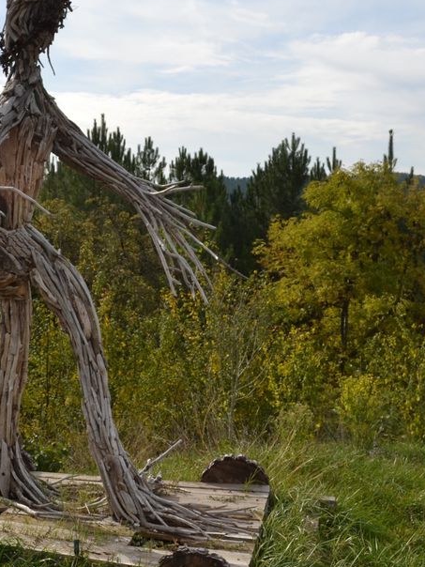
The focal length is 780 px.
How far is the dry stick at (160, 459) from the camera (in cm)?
416.0
